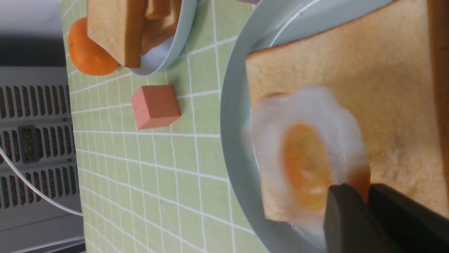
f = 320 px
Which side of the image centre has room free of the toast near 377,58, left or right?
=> left
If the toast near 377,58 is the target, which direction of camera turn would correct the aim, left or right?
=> right
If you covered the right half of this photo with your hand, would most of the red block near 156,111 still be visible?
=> yes
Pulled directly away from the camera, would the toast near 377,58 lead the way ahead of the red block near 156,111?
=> no
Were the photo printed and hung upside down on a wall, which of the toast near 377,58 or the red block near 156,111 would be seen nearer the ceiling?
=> the red block
